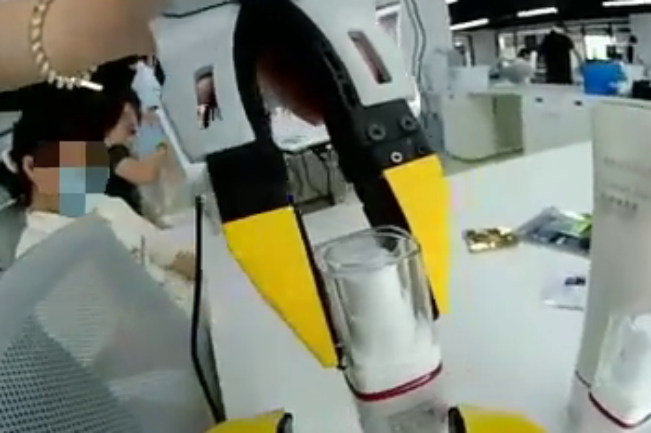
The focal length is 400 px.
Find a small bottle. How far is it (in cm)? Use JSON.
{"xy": [372, 272], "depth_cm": 9.9}
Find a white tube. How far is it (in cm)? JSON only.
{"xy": [642, 142], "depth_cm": 13.7}
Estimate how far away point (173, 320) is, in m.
0.341
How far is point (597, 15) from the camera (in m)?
4.107
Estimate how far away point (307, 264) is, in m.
0.106
